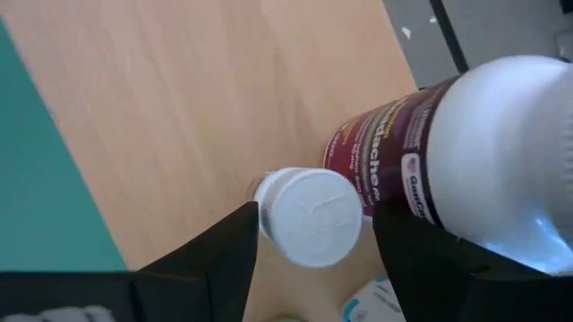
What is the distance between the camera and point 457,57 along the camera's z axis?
142.0 centimetres

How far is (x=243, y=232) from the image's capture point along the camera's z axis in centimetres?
8.1

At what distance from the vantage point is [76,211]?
244 mm

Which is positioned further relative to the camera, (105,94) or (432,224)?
(105,94)

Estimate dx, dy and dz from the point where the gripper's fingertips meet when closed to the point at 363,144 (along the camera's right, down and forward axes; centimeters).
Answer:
(2.0, -2.6, 1.0)

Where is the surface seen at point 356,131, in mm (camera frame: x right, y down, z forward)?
(31, -14, 131)

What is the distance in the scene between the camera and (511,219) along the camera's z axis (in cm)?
7.0

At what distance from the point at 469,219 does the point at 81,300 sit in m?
0.08

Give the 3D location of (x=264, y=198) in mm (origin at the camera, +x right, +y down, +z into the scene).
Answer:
(-9, 13, 106)

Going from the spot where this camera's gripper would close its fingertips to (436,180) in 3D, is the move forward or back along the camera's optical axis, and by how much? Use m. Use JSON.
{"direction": "back", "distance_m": 0.028}

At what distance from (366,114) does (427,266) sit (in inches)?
3.27

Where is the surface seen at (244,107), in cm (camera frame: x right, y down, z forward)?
(-2.4, -3.0, 16.0)

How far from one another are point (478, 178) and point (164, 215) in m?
0.14

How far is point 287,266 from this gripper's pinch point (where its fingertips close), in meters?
0.07

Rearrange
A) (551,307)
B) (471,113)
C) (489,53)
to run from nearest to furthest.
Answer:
(551,307), (471,113), (489,53)

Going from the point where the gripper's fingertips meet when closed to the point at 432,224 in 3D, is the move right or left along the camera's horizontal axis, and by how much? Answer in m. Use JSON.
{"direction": "right", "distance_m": 0.030}

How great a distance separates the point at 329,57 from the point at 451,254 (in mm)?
138

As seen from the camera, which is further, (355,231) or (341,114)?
(341,114)

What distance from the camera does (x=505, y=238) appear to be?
72mm

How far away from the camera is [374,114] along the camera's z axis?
128 mm

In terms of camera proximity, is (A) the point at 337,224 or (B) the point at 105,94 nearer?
(A) the point at 337,224

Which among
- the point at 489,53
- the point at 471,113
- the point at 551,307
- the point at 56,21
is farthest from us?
the point at 489,53

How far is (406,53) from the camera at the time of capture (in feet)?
4.38

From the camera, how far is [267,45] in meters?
0.16

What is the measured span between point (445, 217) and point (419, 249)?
0.01 m

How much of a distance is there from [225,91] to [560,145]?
0.14m

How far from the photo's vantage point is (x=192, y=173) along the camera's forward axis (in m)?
0.15
